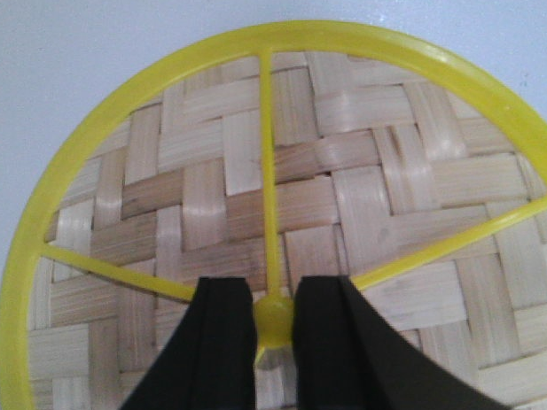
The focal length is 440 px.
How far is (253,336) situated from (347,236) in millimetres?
51

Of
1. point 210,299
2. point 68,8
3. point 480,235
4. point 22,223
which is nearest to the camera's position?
point 210,299

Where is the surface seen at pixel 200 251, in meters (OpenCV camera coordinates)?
(-0.023, 0.015, 0.139)

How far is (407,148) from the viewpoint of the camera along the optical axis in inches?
5.68

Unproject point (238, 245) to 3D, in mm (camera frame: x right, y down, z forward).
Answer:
(-11, 13, 138)

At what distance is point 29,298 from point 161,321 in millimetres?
53

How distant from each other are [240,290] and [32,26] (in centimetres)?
31.0

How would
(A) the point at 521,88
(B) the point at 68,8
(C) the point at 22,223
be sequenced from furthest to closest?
(B) the point at 68,8
(A) the point at 521,88
(C) the point at 22,223

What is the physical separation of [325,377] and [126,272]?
0.277 feet

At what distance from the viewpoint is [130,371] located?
0.140 metres

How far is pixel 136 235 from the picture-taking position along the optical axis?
146 mm

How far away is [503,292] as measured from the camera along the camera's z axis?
0.438 feet

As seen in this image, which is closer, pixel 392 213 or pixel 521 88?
pixel 392 213

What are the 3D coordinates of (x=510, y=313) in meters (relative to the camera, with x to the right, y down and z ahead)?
(0.070, 0.032, 0.133)

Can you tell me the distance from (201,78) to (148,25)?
18.3 cm

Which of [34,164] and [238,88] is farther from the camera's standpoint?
[34,164]

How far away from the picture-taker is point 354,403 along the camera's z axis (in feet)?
0.255

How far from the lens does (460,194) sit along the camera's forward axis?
0.141 metres

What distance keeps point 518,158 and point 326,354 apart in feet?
0.332

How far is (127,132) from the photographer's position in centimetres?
16.0

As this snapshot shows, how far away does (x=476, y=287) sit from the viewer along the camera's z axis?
0.437 feet

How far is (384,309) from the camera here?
0.429ft
